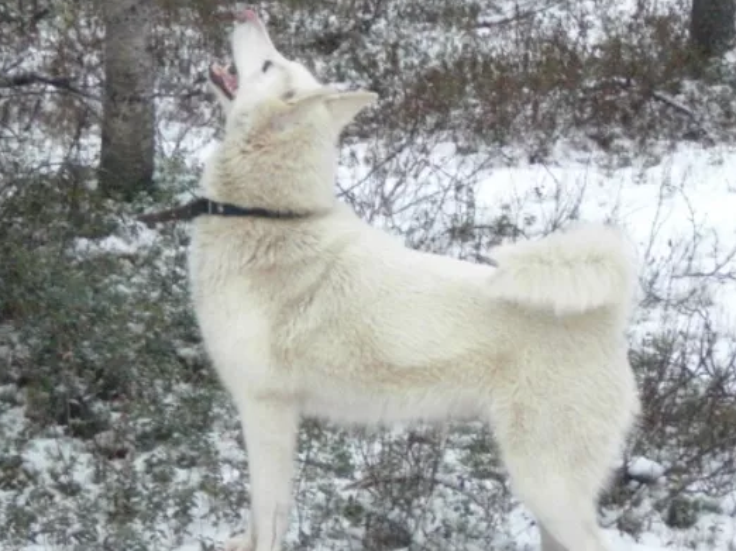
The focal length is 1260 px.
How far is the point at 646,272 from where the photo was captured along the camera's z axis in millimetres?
8362

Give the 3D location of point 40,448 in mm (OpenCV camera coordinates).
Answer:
(-1530, 809, 5807)

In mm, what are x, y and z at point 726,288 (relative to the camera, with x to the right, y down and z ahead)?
(2329, 83, 8236)

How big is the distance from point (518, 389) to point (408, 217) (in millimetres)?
4388

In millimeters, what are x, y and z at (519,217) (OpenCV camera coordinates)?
(1097, -418, 9148)

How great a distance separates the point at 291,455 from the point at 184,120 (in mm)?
6445

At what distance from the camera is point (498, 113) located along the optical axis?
36.1 ft

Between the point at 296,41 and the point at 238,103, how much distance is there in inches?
333

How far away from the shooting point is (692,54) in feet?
41.0

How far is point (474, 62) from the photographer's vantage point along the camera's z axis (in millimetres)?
12161

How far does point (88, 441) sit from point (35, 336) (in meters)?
0.85

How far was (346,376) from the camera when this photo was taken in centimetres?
463

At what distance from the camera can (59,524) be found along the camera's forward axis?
506cm

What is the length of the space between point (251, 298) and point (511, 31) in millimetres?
9646

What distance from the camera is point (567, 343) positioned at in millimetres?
4480

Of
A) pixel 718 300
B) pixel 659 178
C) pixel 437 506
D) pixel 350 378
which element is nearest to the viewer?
pixel 350 378

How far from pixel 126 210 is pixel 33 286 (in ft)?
5.37

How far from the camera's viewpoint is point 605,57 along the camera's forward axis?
1244cm

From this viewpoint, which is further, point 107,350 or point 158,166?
point 158,166

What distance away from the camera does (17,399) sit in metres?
6.15

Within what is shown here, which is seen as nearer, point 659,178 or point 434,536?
point 434,536

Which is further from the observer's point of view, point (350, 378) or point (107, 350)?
point (107, 350)

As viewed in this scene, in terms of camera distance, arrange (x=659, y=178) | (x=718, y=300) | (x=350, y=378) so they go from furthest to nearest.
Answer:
(x=659, y=178) > (x=718, y=300) > (x=350, y=378)
